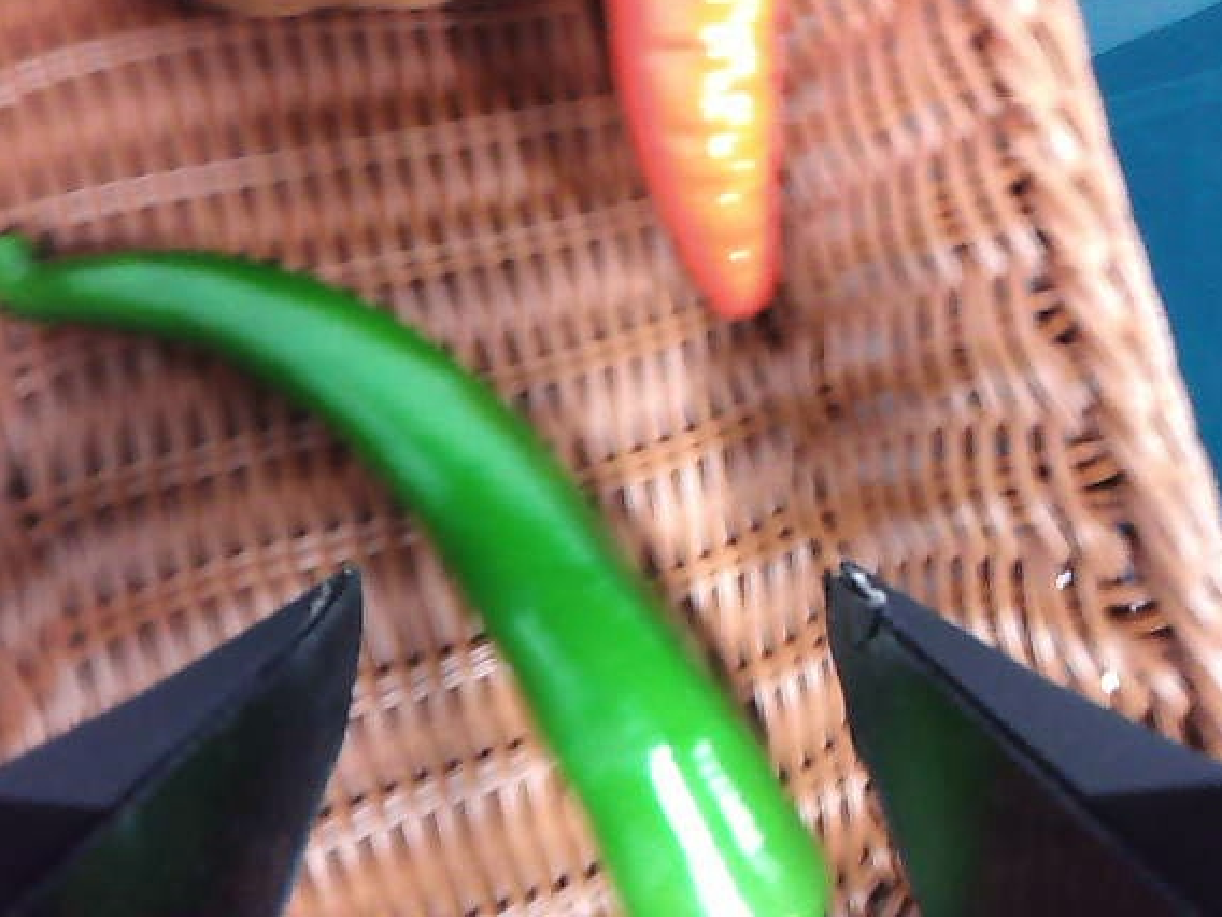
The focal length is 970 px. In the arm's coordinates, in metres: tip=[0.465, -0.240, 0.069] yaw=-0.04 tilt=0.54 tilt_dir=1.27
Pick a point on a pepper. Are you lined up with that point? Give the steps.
Pepper: pixel (521, 532)
Where the gripper would land: (587, 596)
Gap right in the picture ≈ -0.009 m
Gap up in the picture ≈ 0.010 m
Picture right, in the arm's axes = (cos(yaw), sin(yaw)) = (cos(-0.04), sin(-0.04)) = (0.999, -0.040)
Picture up, in the arm's axes = (-sin(yaw), cos(yaw)) = (0.040, 0.999)
Move = gap right × picture right + gap up × picture up = -0.009 × (0.999, -0.040) + 0.010 × (0.040, 0.999) = (-0.009, 0.010) m
Target = tip + move = (0.465, -0.240) + (-0.009, 0.010) = (0.456, -0.230) m
Distance to move = √((-0.009)² + 0.010²) = 0.013 m
Lined up (within 0.02 m)? 0.013 < 0.02, so yes
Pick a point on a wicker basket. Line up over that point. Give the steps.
Wicker basket: pixel (908, 377)
Where the gripper would land: (587, 596)
Gap right in the picture ≈ 0.057 m
Gap up in the picture ≈ 0.036 m
Picture right, in the arm's axes = (cos(yaw), sin(yaw)) = (cos(-0.04), sin(-0.04)) = (0.999, -0.040)
Picture up, in the arm's axes = (-sin(yaw), cos(yaw)) = (0.040, 0.999)
Move = gap right × picture right + gap up × picture up = 0.057 × (0.999, -0.040) + 0.036 × (0.040, 0.999) = (0.058, 0.034) m
Target = tip + move = (0.465, -0.240) + (0.058, 0.034) = (0.523, -0.206) m
Distance to move = √(0.058² + 0.034²) = 0.067 m
Lined up before moving (within 0.02 m)? 0.067 ≥ 0.02, so no
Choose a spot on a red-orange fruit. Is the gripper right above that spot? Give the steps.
Red-orange fruit: pixel (702, 78)
Where the gripper would land: (587, 596)
Gap right in the picture ≈ 0.019 m
Gap up in the picture ≈ 0.082 m
Picture right, in the arm's axes = (cos(yaw), sin(yaw)) = (cos(-0.04), sin(-0.04)) = (0.999, -0.040)
Picture up, in the arm's axes = (-sin(yaw), cos(yaw)) = (0.040, 0.999)
Move = gap right × picture right + gap up × picture up = 0.019 × (0.999, -0.040) + 0.082 × (0.040, 0.999) = (0.022, 0.081) m
Target = tip + move = (0.465, -0.240) + (0.022, 0.081) = (0.487, -0.159) m
Distance to move = √(0.022² + 0.081²) = 0.084 m
Lined up (within 0.02 m)? 0.084 ≥ 0.02, so no
